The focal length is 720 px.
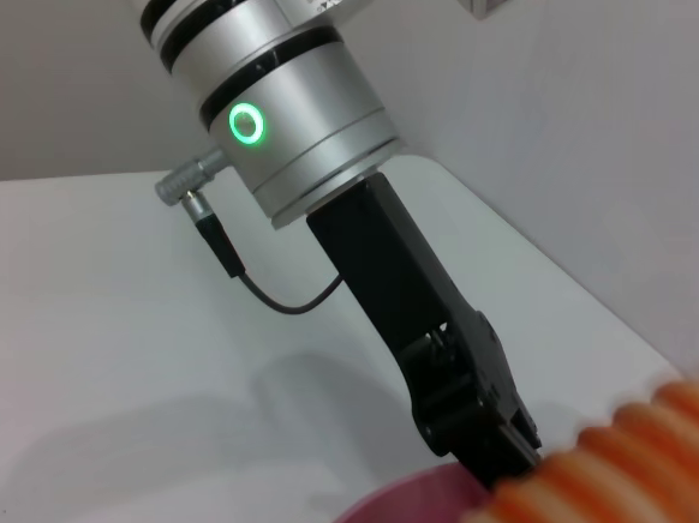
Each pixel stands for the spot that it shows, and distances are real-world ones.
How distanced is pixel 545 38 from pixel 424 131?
20.4 cm

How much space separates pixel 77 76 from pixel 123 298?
1.145 ft

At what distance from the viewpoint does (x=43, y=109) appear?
76.9 centimetres

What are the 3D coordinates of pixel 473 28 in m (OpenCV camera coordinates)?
(0.112, -0.211, 0.655)

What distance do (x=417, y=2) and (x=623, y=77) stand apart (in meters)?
0.278

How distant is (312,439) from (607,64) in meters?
0.343

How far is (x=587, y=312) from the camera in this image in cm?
56.3

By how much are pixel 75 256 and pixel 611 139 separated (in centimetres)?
40.9

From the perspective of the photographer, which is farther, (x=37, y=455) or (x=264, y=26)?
(x=37, y=455)

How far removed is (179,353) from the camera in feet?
1.546

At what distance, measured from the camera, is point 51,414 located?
0.416 metres

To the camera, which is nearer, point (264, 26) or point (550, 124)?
point (264, 26)

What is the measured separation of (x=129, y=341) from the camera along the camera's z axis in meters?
0.476

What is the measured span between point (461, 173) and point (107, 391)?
0.420m

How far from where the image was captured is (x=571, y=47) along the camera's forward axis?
56.0 cm

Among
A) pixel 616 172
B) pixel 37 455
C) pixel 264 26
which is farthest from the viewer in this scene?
pixel 616 172

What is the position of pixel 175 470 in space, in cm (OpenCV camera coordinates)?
(-9.2, 11.1, 39.1)

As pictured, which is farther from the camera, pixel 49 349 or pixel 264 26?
pixel 49 349

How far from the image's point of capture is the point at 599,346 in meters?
0.528

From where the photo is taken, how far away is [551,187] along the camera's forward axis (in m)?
0.603

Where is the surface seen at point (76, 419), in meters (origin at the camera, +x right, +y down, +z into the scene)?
(-0.152, 0.088, 0.415)

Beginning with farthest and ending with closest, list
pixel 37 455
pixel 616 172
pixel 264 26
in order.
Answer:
pixel 616 172
pixel 37 455
pixel 264 26

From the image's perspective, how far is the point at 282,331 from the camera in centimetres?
50.3
